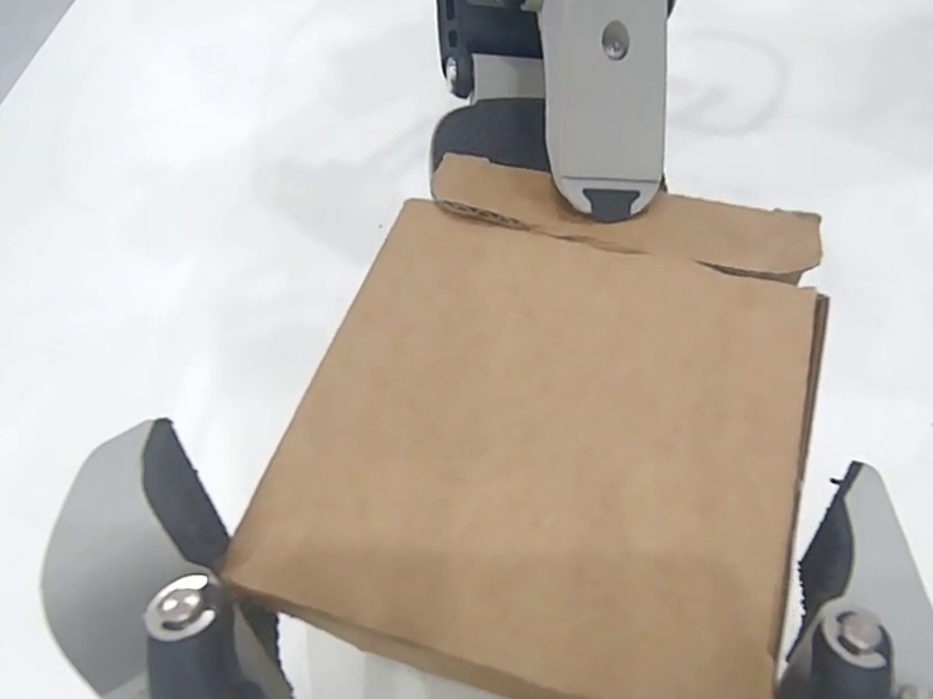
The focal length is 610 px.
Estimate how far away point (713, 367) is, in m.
0.107
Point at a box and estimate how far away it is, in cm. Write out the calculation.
Position in the image: (547, 471)
Edges: (299, 406), (797, 489)
Size in pixels = sqrt((797 - 299)**2 + (489 - 406)**2) = 505 px
Actual size ~ 8.3 cm
Distance from the camera = focal length * actual size / size in pixels = 610 * 8.3 / 505 = 10.0 cm
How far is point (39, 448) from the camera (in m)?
0.190
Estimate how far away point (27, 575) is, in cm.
17.0
